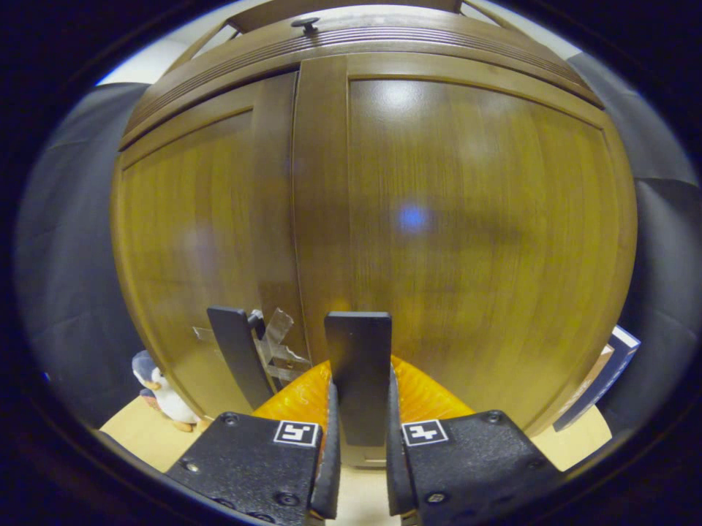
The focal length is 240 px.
distance camera the spot at (319, 150)
[inches] No need to be exact. Digits only.
5
how about the spot at (482, 147), is it farther than 2 in from the camera
Yes.
Which object, the spot at (247, 104) or the spot at (216, 380), has more distance to the camera?
spot at (216, 380)
Please tell me the depth of the spot at (412, 190) as seen from the camera. [inches] No need to be exact. Digits only.
5
